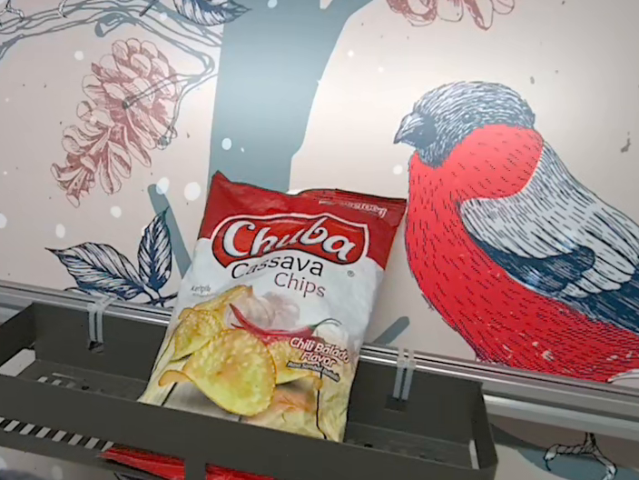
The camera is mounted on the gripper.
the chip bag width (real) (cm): 16.0
